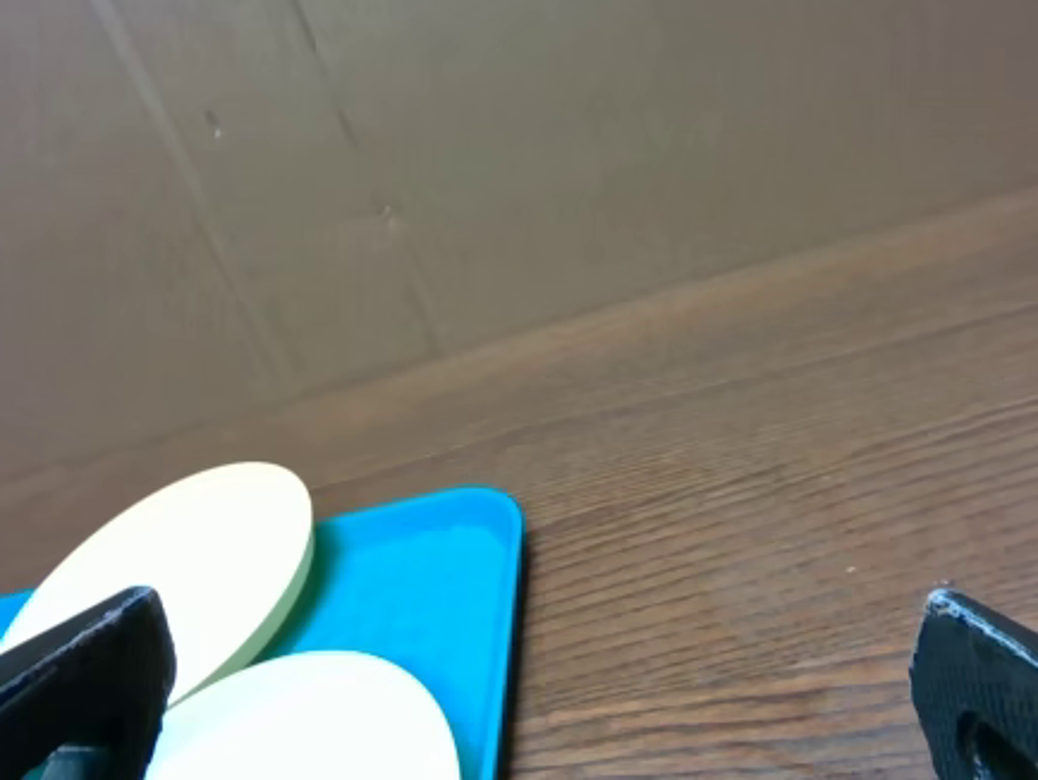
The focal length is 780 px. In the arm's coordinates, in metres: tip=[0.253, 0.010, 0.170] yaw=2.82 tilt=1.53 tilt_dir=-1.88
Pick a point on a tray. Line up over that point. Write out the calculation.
Tray: at (410, 596)
Where the gripper would land: below the image
Offset right in the image ≈ -0.131 m
Offset up in the image ≈ 0.221 m
Image right, in the arm's axes = (cos(yaw), sin(yaw)) = (cos(2.82), sin(2.82)) = (-0.949, 0.316)
Image up, in the arm's axes = (-sin(yaw), cos(yaw)) = (-0.316, -0.949)
Move = offset right * image right + offset up * image up = -0.131 * (-0.949, 0.316) + 0.221 * (-0.316, -0.949) = (0.054, -0.251) m
New position = tip + move = (0.253, 0.010) + (0.054, -0.251) = (0.307, -0.241) m
Distance to move = sqrt(0.054^2 + (-0.251)^2) = 0.257 m
Lined up before the move (within 0.02 m)? 0.257 >= 0.02, so no
